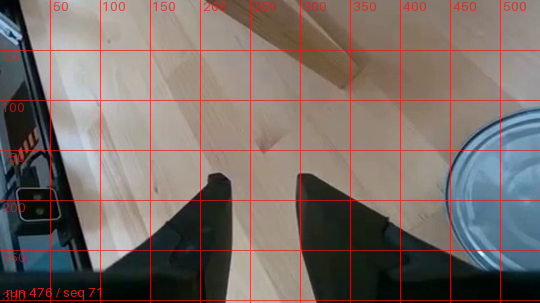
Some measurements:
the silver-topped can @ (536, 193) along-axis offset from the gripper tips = 0.051m
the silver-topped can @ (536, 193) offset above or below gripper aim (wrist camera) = down 0.030m
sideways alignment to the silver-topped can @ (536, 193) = right 0.126m
